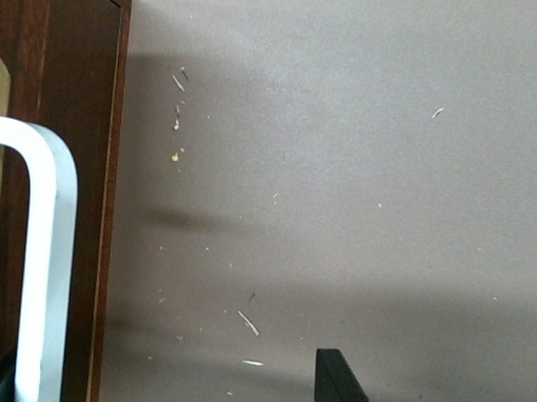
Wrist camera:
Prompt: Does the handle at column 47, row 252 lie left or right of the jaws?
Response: left

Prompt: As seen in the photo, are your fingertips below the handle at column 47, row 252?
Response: yes

